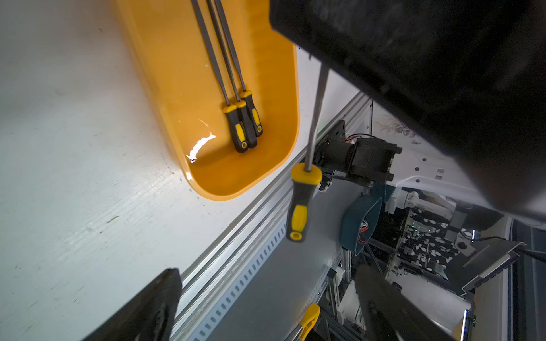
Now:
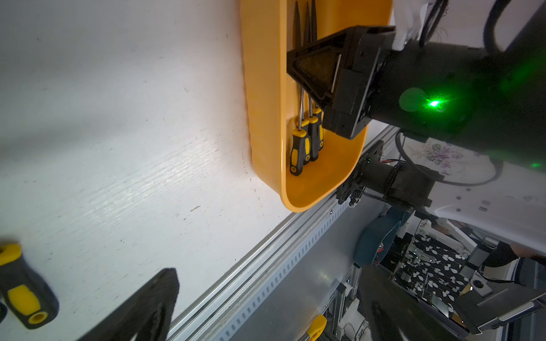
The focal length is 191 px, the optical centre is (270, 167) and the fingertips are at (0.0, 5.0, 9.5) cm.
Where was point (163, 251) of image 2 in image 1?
[82, 270]
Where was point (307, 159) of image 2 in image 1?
[244, 146]
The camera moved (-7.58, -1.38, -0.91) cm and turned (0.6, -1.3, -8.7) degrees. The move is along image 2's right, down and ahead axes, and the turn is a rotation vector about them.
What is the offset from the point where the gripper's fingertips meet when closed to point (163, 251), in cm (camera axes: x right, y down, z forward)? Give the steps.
In image 1: (82, 270)
Lens distortion: small
Without the rotation = (82, 270) rotated by (-0.6, 1.3, 8.7) degrees = (76, 241)
Parallax in x = 76 − 163 = -87 px
Pixels from centre = 76 − 270 = -194 px
Depth = (focal length × move right − pixels from centre × move ahead) / parallax = (191 × (-7.58) − (-194) × (-0.91)) / (-87) = (-1447.78 − 176.54) / (-87) = -1624.32 / (-87) = 18.7 cm
Right of the camera ≈ -10.4 cm
Down from the camera ≈ 7.7 cm
Offset = (right, down, depth) − fingertips = (-10.4, 7.7, 18.7) − (0.0, 5.0, 9.5) = (-10.4, 2.7, 9.2) cm
Would closing now pinch that exact spot? no
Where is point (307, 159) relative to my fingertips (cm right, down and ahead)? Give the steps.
In image 1: (244, 146)
Lens distortion: small
Without the rotation = (244, 146) rotated by (-0.6, 1.3, 8.7) degrees = (252, 145)
Parallax in x = 252 − 307 = -55 px
Pixels from centre = 252 − 270 = -18 px
Depth = (focal length × move right − pixels from centre × move ahead) / parallax = (191 × (-7.58) − (-18) × (-0.91)) / (-55) = (-1447.78 − 16.38) / (-55) = -1464.16 / (-55) = 26.6 cm
Right of the camera = (x − centre x) × depth / focal length = (307 − 270) × 26.6 / 191 = 5.2 cm
Down from the camera = (y − centre y) × depth / focal length = (159 − 167) × 26.6 / 191 = -1.1 cm
Offset = (right, down, depth) − fingertips = (5.2, -1.1, 26.6) − (0.0, 5.0, 9.5) = (5.2, -6.1, 17.1) cm
Would closing now pinch that exact spot? no
